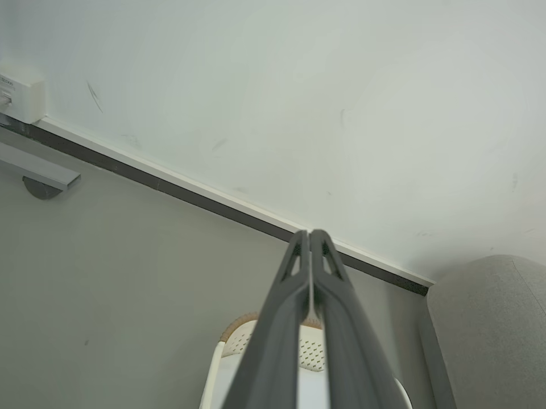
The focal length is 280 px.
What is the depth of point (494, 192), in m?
0.650
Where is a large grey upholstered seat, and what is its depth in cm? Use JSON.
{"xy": [521, 353], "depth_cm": 46.8}
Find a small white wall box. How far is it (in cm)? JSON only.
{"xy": [13, 80], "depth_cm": 49.7}
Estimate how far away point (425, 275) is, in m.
0.850
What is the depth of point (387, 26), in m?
0.459
